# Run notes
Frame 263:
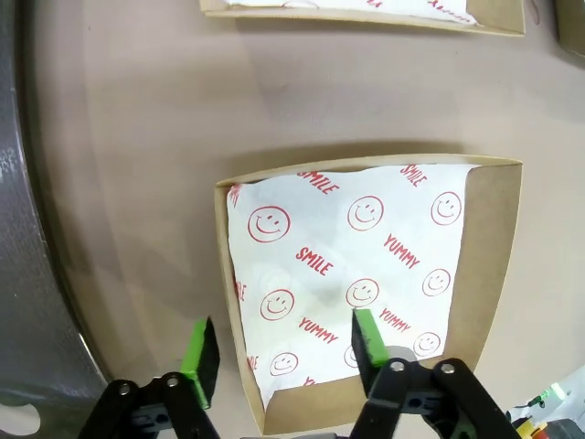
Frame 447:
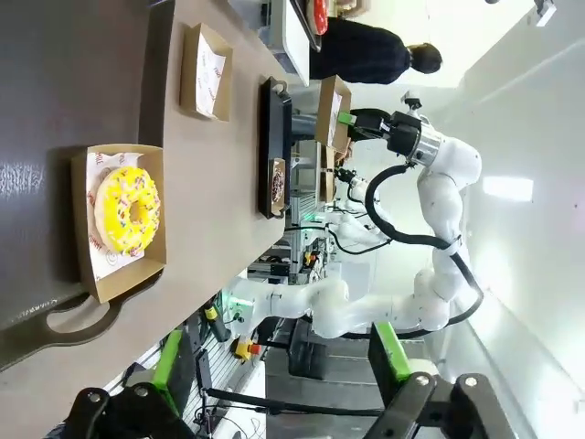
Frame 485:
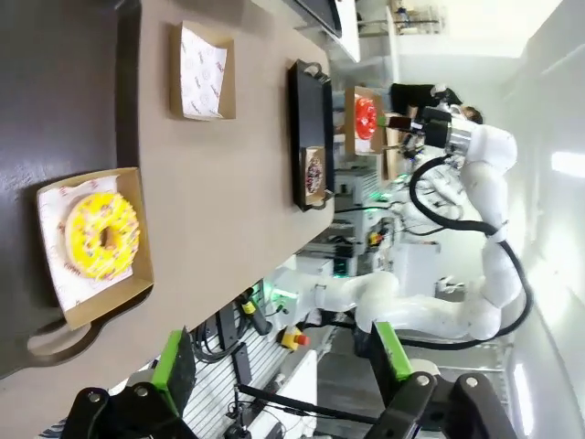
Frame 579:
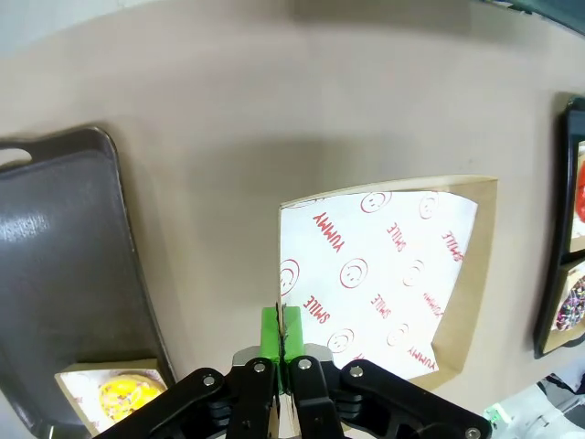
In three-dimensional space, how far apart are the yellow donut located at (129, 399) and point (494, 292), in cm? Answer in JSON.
{"estimate_cm": 43.9}
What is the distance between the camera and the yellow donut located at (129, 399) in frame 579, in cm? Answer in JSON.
{"estimate_cm": 28.0}
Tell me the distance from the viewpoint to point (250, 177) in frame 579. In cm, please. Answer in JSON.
{"estimate_cm": 28.0}
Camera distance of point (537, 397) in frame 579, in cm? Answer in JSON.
{"estimate_cm": 54.9}
